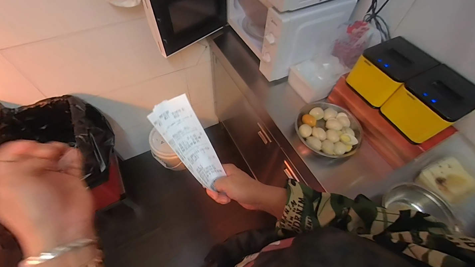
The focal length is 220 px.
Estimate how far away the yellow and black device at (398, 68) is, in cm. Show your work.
Endpoints: (355, 90), (416, 46)
Real span ≈ 22.1 cm
Apparent span = √((416 − 355)² + (90 − 46)²) = 75 px
Depth = focal length × real span / apparent span = 220 × 22.1 / 75 = 64.8 cm
